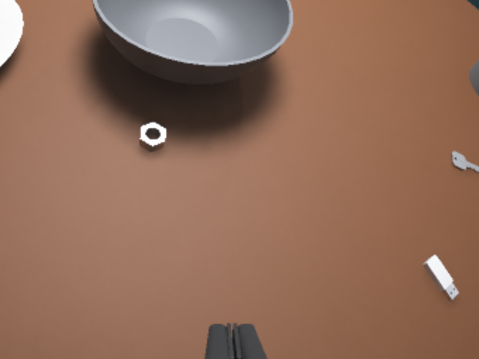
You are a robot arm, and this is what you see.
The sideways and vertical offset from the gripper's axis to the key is 26.0 cm to the right and 3.9 cm up.
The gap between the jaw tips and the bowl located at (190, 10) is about 35.0 cm.
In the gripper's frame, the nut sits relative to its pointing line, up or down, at 7.1 cm up.
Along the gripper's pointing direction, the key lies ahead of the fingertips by 25.7 cm.
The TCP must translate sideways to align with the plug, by 19.2 cm to the right.
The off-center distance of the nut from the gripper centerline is 5.3 cm to the left.
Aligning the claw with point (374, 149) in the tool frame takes 14.8 cm to the right and 5.3 cm up.
